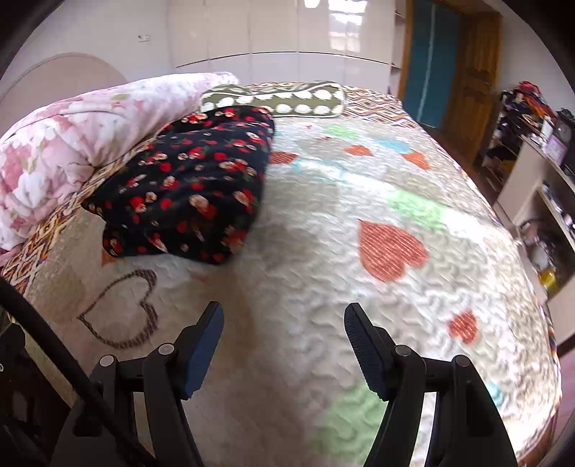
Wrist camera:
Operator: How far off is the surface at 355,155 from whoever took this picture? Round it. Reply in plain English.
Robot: The camera is 41 centimeters from the surface at 355,155.
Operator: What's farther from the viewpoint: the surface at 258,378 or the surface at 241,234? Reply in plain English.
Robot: The surface at 241,234 is more distant.
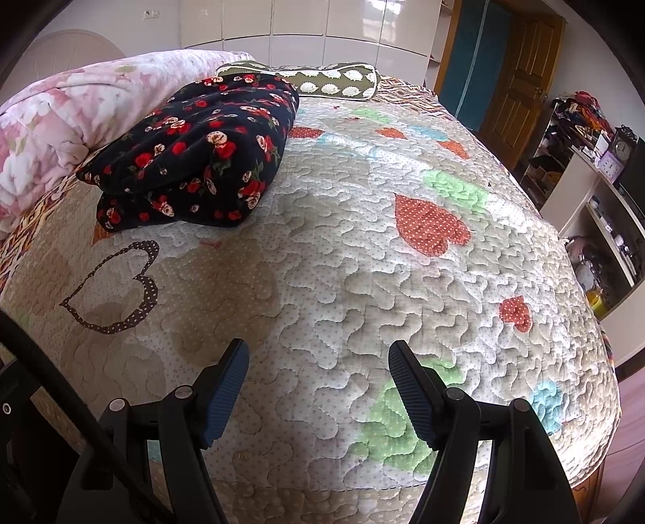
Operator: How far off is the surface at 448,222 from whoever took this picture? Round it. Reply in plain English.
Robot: The camera is 25 centimeters from the surface at 448,222.
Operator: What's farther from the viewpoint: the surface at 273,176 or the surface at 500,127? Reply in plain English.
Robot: The surface at 500,127 is more distant.
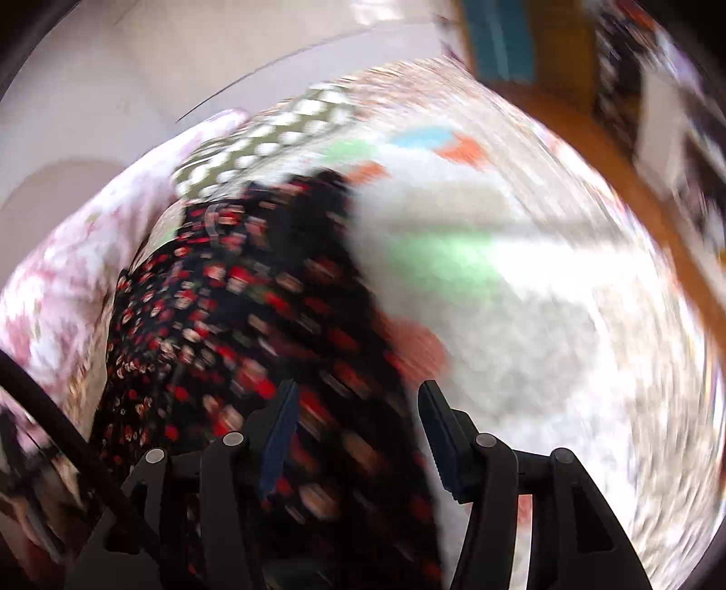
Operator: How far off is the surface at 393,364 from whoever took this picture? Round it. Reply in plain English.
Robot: The camera is 20 centimeters from the surface at 393,364.
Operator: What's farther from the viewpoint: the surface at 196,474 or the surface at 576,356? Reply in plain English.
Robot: The surface at 576,356 is more distant.
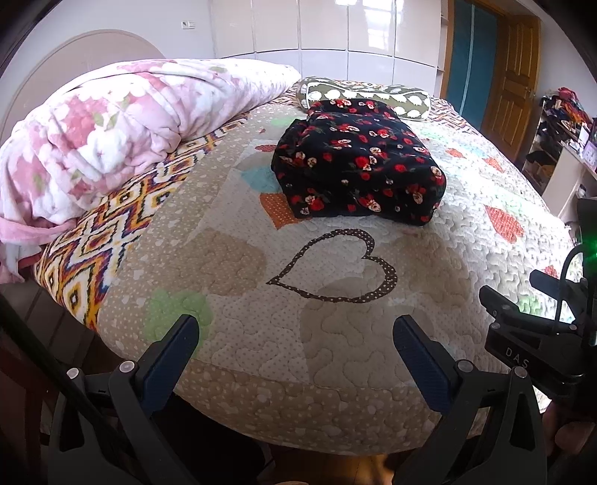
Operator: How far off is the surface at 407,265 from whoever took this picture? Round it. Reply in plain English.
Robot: The camera is 24 centimeters from the surface at 407,265.
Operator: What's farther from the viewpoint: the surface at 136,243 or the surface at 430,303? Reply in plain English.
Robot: The surface at 136,243 is more distant.
